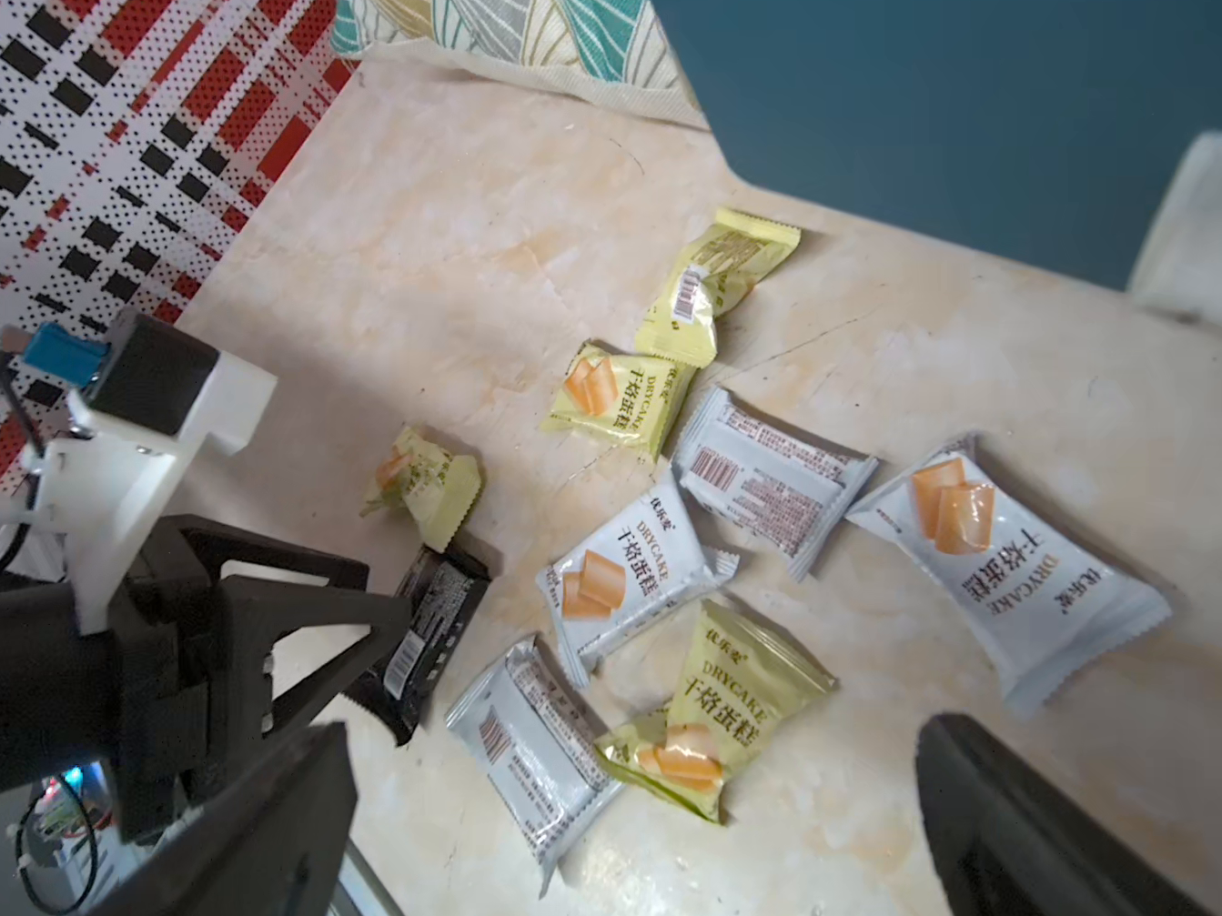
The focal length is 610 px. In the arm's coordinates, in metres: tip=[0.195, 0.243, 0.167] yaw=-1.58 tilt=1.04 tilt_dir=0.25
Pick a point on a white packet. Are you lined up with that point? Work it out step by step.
White packet: pixel (1049, 606)
Spot straight below the gripper: (805, 787)
Offset right in the image ≈ 0.088 m
Offset up in the image ≈ 0.048 m
Image right, in the arm's axes = (cos(yaw), sin(yaw)) = (cos(-1.58), sin(-1.58)) = (-0.009, -1.000)
Image up, in the arm's axes = (-sin(yaw), cos(yaw)) = (1.000, -0.009)
Move = offset right × image right + offset up × image up = 0.088 × (-0.009, -1.000) + 0.048 × (1.000, -0.009) = (0.047, -0.088) m
Goal = tip + move = (0.195, 0.243) + (0.047, -0.088) = (0.242, 0.155) m
Length of the move = √(0.047² + (-0.088)²) = 0.100 m
Lined up (within 0.02 m)? 0.100 ≥ 0.02, so no
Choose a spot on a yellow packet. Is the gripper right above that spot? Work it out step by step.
Yellow packet: pixel (745, 246)
Spot straight below the gripper: (805, 787)
Offset right in the image ≈ 0.007 m, ignoring height (the point only appears left of the landing spot because of the viewpoint)
Offset up in the image ≈ 0.210 m
Image right, in the arm's axes = (cos(yaw), sin(yaw)) = (cos(-1.58), sin(-1.58)) = (-0.009, -1.000)
Image up, in the arm's axes = (-sin(yaw), cos(yaw)) = (1.000, -0.009)
Move = offset right × image right + offset up × image up = 0.007 × (-0.009, -1.000) + 0.210 × (1.000, -0.009) = (0.210, -0.009) m
Goal = tip + move = (0.195, 0.243) + (0.210, -0.009) = (0.405, 0.234) m
Length of the move = √(0.210² + (-0.009)²) = 0.210 m
Lined up (within 0.02 m)? 0.210 ≥ 0.02, so no
